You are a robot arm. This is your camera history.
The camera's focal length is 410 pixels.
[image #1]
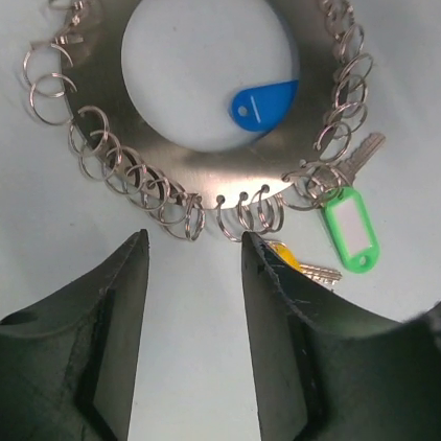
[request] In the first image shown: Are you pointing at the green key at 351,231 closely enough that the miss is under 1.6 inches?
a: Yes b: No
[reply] b: No
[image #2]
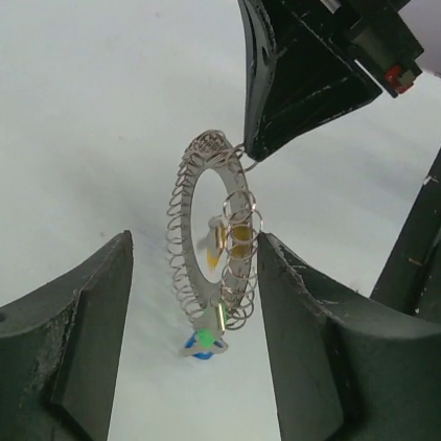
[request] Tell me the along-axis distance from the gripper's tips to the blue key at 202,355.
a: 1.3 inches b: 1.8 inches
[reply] a: 1.3 inches
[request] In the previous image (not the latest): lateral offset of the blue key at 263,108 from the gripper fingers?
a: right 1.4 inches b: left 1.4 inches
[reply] a: right 1.4 inches
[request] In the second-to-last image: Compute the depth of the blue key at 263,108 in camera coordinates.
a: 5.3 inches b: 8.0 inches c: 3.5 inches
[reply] b: 8.0 inches
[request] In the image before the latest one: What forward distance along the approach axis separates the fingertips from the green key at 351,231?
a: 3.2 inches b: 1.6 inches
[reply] b: 1.6 inches
